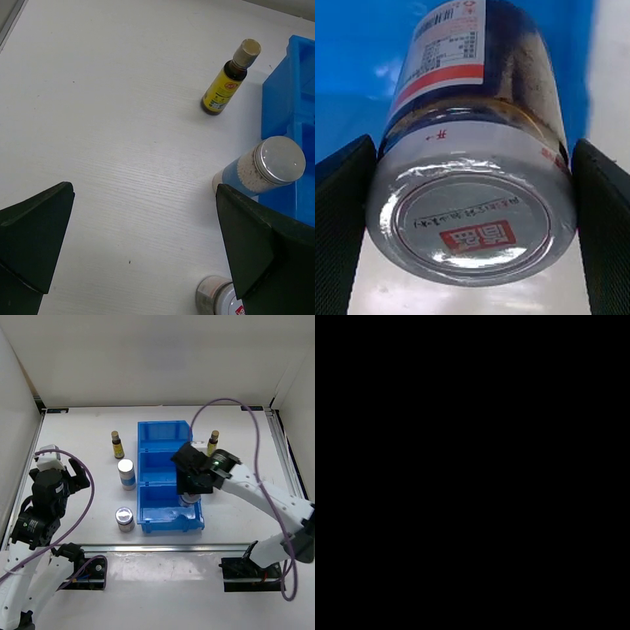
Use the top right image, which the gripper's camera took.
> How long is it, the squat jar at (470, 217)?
9.9 cm end to end.
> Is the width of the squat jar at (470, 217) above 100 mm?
no
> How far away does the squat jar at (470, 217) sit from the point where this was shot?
The depth is 13.0 cm.
